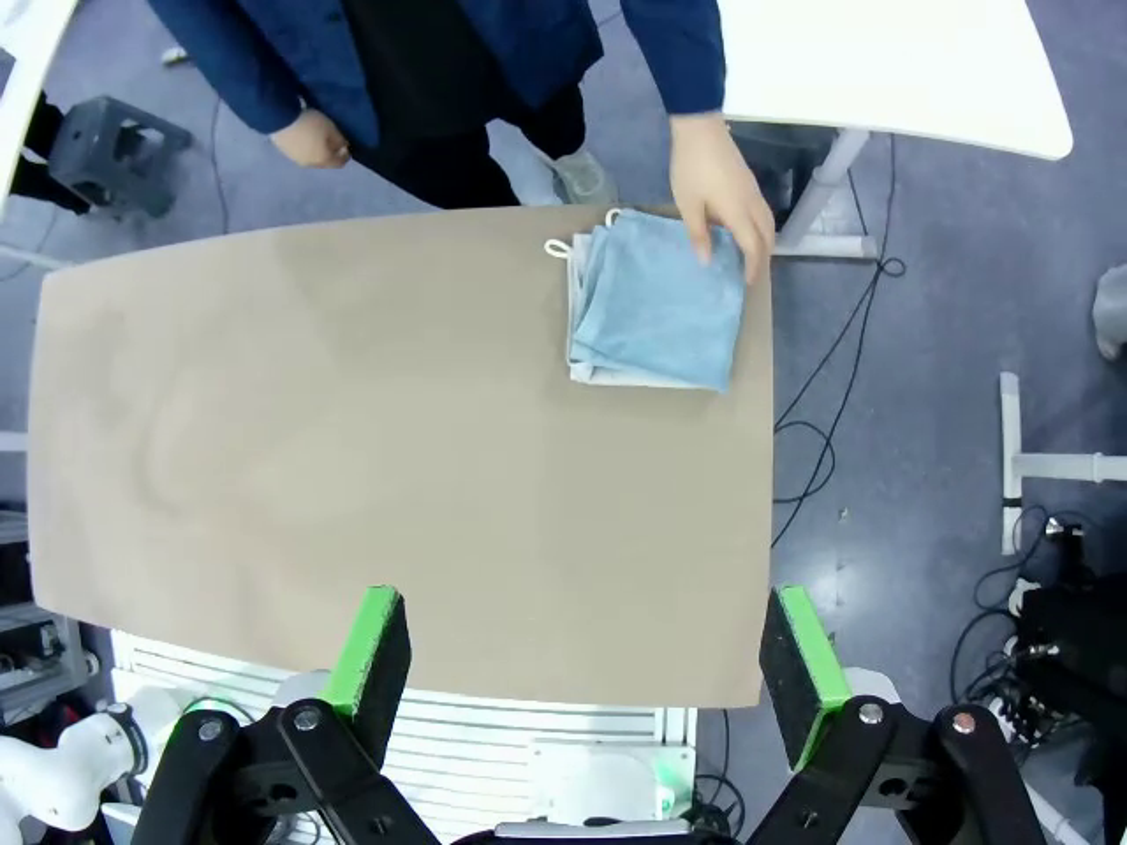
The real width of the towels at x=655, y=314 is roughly 20 centimetres.
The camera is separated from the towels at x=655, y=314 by 70 centimetres.
